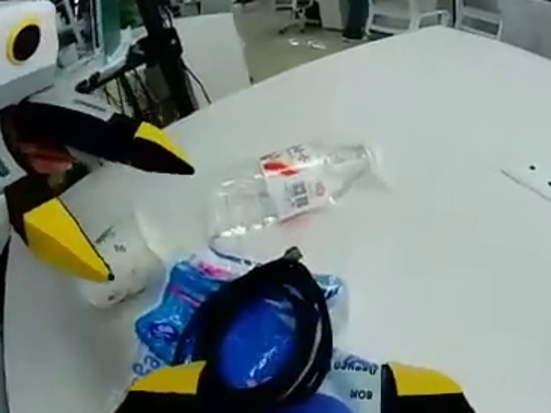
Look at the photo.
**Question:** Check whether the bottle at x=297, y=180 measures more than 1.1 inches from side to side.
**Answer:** yes

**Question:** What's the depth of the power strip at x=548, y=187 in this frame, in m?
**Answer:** approx. 0.256 metres

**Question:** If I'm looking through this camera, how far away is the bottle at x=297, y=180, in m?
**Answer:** approx. 0.257 metres

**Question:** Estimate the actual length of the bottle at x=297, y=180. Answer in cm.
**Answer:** approx. 15.3 centimetres

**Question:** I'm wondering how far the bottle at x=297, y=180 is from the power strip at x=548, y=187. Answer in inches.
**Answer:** approx. 10.7 inches

